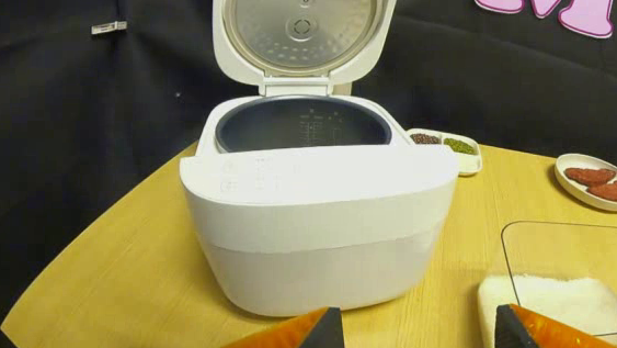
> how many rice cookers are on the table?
there is one rice cooker on the table.
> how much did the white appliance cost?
can't tell from the photo
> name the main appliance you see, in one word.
cooker
> Determine whether the point at x=436, y=122 or the point at x=161, y=214 is closer to the camera.
The point at x=161, y=214 is nearer the lens.
> For the log: distance between the open rice cooker at x=315, y=191 and the point at x=551, y=143? A rough figure will do.
Around 73 centimeters, point to point.
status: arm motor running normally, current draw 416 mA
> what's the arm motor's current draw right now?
the arm motor is drawing 416 mA.
> How far away does the open rice cooker at x=315, y=191 sit from the point where this was shot? A rough figure will do.
Maybe 24 centimeters.
